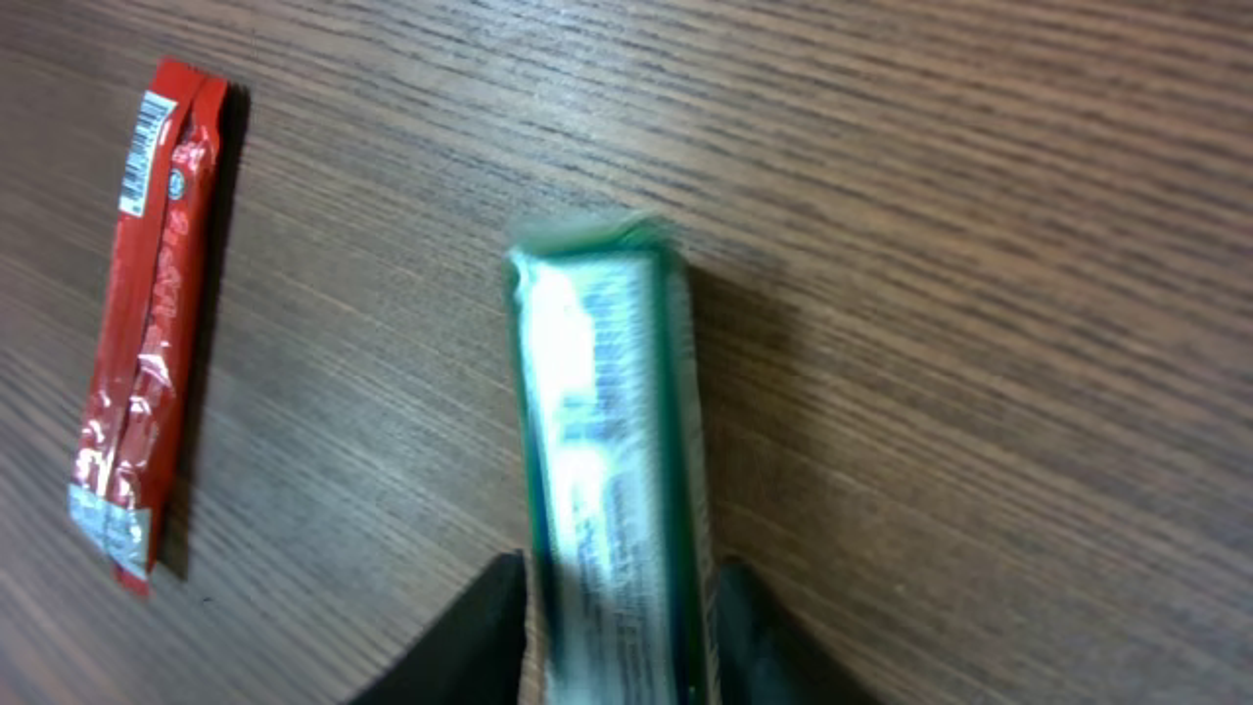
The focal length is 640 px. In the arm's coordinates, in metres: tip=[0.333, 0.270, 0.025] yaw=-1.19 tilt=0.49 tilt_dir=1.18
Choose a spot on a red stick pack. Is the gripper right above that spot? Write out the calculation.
Red stick pack: at (138, 394)
Spot straight below the gripper: (619, 583)
Offset right in the image ≈ -0.158 m
Offset up in the image ≈ 0.014 m
Image right, in the arm's axes = (cos(yaw), sin(yaw)) = (cos(-1.19), sin(-1.19)) = (0.372, -0.928)
Image up, in the arm's axes = (-sin(yaw), cos(yaw)) = (0.928, 0.372)
Move = offset right × image right + offset up × image up = -0.158 × (0.372, -0.928) + 0.014 × (0.928, 0.372) = (-0.046, 0.152) m
Goal = tip + move = (0.333, 0.270) + (-0.046, 0.152) = (0.287, 0.422) m
Distance to move = √((-0.046)² + 0.152²) = 0.159 m
Lined up (within 0.02 m)? 0.159 ≥ 0.02, so no
